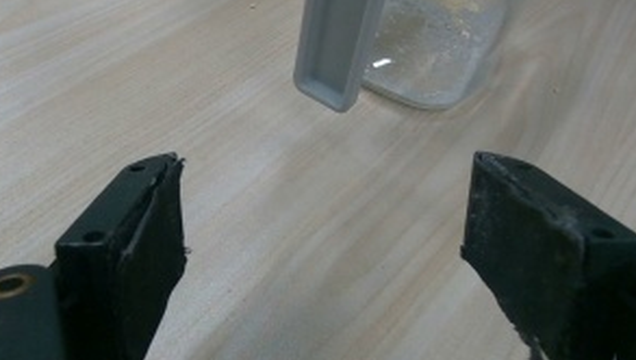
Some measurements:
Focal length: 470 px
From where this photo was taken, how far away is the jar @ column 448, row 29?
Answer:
About 15.8 centimetres from the camera.
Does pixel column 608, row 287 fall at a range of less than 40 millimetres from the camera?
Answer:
no
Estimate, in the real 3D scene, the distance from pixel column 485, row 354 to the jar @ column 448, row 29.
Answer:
Around 10.2 centimetres.
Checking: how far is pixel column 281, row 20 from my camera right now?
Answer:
That's 21.4 centimetres.
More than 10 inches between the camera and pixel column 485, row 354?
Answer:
no
